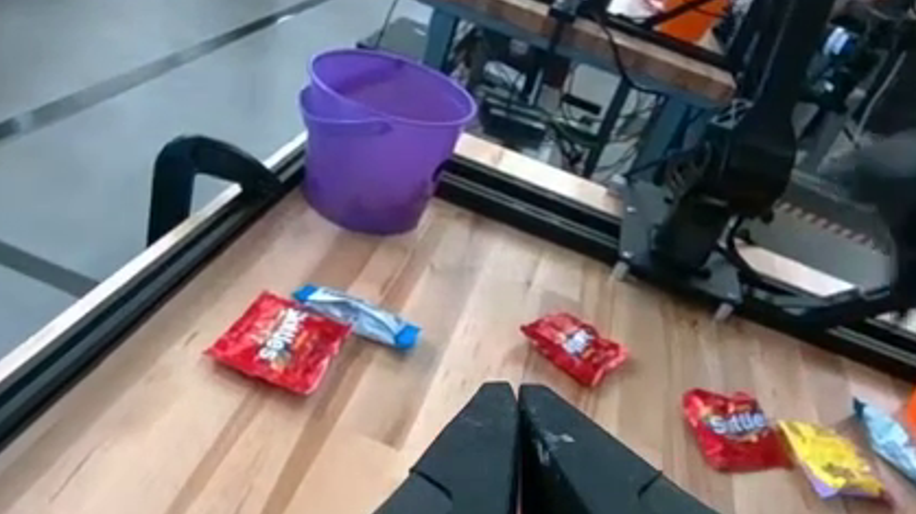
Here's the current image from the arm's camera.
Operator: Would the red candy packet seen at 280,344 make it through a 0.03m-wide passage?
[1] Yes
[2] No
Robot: 2
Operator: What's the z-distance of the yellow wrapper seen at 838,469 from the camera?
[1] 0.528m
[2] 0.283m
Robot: 1
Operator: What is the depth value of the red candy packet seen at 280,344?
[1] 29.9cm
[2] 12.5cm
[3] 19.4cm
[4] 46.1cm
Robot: 4
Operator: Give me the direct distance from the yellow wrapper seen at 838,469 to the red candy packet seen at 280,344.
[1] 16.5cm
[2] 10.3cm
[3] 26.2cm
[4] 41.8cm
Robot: 4
